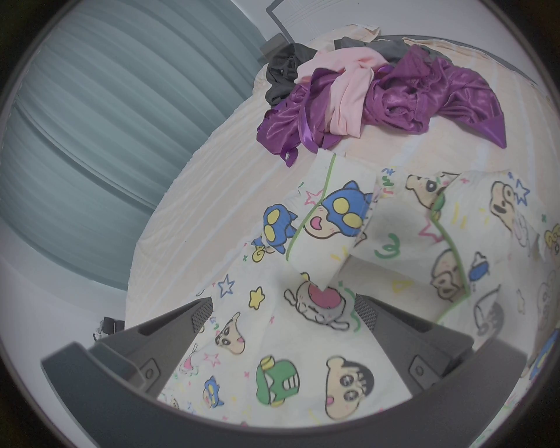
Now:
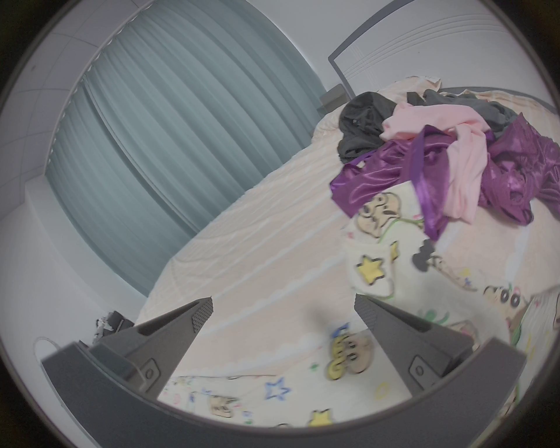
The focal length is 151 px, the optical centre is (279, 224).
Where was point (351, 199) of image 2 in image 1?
[267, 136]
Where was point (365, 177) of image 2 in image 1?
[278, 117]
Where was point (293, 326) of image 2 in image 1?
[233, 237]
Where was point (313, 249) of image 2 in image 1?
[245, 182]
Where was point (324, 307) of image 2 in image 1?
[251, 216]
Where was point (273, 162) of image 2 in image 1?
[217, 120]
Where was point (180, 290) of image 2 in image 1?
[152, 259]
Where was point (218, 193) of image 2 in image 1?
[167, 163]
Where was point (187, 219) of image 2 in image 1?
[140, 198]
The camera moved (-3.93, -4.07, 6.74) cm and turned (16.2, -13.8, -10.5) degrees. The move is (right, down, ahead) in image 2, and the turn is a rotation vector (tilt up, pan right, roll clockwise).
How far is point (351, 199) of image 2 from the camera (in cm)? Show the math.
Match in image 1: (267, 136)
Lens distortion: too large to triangulate
Estimated depth ~ 20.1 cm
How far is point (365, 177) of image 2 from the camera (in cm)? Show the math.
Match in image 1: (278, 117)
Lens distortion: too large to triangulate
Estimated depth ~ 19.0 cm
